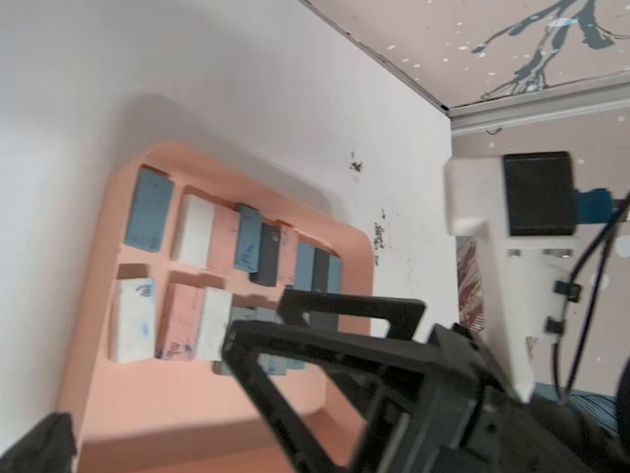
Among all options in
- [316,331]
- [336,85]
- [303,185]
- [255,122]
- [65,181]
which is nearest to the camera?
[316,331]

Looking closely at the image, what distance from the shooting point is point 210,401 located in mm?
316

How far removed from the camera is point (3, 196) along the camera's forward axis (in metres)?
0.21

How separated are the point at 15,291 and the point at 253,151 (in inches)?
7.85

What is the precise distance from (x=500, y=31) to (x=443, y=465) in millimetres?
560

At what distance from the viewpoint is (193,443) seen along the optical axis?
0.997ft

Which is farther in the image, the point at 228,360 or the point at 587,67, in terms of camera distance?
the point at 587,67

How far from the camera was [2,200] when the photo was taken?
207 millimetres

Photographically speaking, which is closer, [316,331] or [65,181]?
[316,331]

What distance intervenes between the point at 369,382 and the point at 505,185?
87 mm

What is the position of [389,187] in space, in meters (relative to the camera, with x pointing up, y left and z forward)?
(0.061, -0.094, 0.570)

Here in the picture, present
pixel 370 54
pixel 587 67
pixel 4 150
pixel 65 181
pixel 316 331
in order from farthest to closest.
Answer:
pixel 587 67
pixel 370 54
pixel 65 181
pixel 4 150
pixel 316 331

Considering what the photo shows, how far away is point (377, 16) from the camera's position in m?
0.52

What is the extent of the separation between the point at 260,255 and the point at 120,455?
151mm

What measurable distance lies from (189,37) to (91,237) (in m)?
0.15

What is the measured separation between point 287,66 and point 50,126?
0.23 meters

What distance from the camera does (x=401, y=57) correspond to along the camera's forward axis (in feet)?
2.03

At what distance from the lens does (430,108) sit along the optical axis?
27.69 inches

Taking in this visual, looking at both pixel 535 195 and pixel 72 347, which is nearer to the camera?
pixel 535 195

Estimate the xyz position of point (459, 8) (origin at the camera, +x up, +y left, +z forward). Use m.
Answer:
(0.258, -0.173, 0.515)

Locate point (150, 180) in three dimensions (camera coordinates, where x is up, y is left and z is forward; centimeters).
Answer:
(3.3, 10.4, 26.4)

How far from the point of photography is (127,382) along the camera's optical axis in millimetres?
263

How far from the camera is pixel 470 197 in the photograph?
0.17 meters
